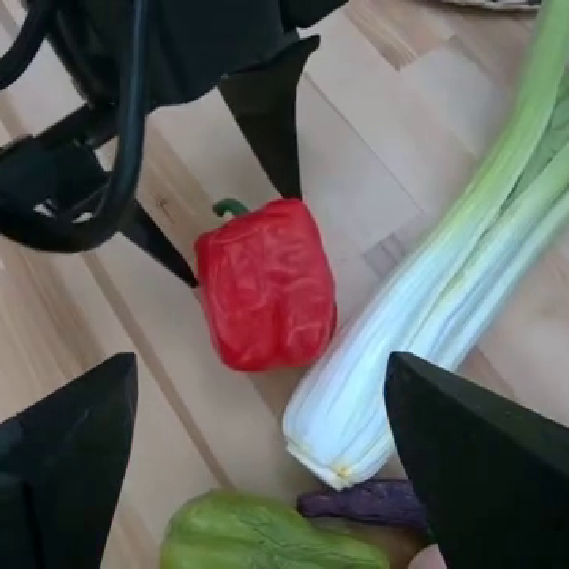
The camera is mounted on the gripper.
Aligning with the aubergine near (x=380, y=503). Lateral correction? Vertical correction?
Answer:
2.6 in right / 4.9 in down
Fingertips to the lumpy green vegetable near (x=236, y=530), what's the distance?
Answer:
5.7 in
Along the gripper's pointing direction, how far is the fingertip plane from the red pepper near (x=267, y=290)?
Answer:
4.6 in
How far off is the aubergine near (x=380, y=503) from whoever took this picture?
Answer:
9.4 in
For alignment with the red pepper near (x=267, y=290), what lateral step should the arm take?
Answer:
0.5 in right
